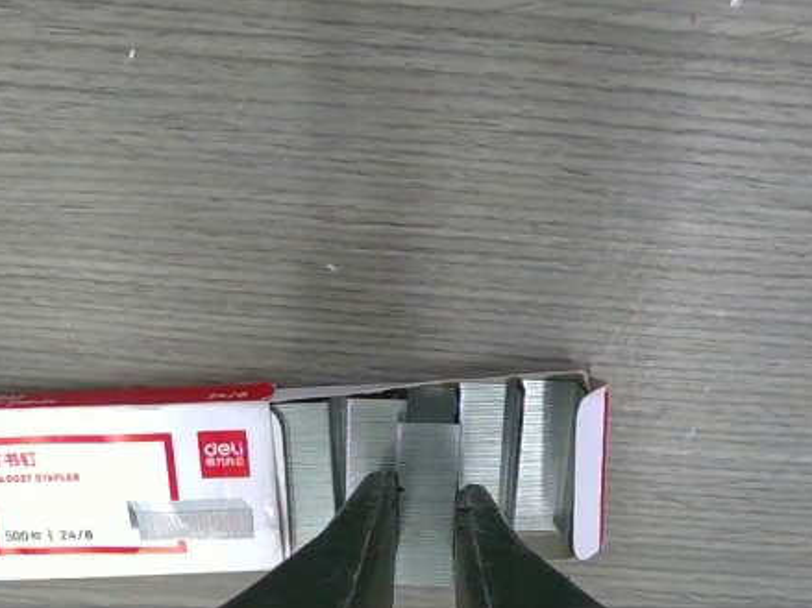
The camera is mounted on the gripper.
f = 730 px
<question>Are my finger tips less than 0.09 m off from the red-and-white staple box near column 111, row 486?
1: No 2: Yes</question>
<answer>2</answer>
